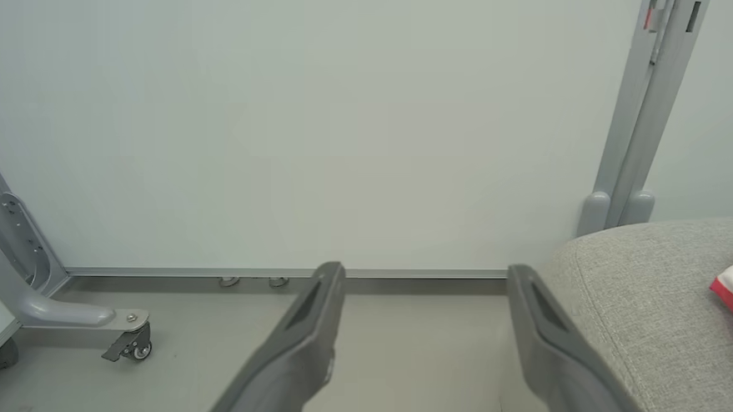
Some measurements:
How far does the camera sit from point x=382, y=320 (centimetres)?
Approximately 71.1 cm
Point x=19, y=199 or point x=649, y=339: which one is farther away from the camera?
Point x=19, y=199
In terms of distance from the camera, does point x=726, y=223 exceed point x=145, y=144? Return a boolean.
False
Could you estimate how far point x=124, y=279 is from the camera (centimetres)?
Approximately 88.0 cm
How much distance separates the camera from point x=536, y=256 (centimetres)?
Approximately 66.4 cm
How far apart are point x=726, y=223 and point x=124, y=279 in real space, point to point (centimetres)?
Approximately 99.2 cm
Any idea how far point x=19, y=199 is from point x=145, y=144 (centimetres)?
Approximately 27.2 cm
